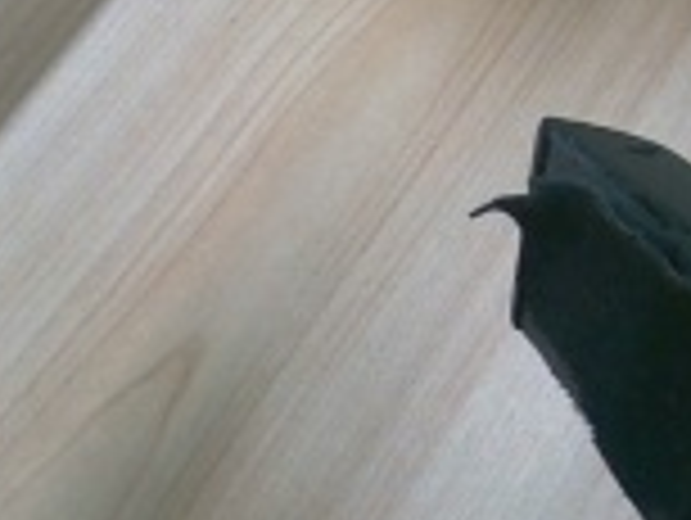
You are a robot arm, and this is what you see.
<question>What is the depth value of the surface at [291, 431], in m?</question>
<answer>Around 0.165m.</answer>
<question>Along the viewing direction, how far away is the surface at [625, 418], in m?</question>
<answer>The camera is 0.091m from the surface at [625, 418].</answer>
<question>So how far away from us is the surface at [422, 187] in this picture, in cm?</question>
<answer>I'd say 18.0cm.</answer>
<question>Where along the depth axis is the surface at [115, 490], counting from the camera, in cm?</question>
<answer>It's about 15.7cm away.</answer>
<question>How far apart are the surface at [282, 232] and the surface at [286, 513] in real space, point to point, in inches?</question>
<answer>Around 1.8in.</answer>
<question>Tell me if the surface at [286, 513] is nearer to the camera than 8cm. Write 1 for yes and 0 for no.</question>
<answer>0</answer>
